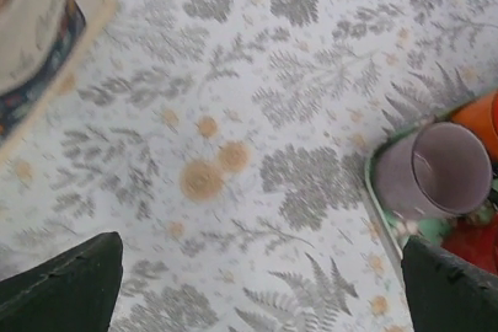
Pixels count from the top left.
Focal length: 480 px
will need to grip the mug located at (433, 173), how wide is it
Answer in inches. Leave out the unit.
4.4
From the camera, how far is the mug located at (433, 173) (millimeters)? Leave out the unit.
518
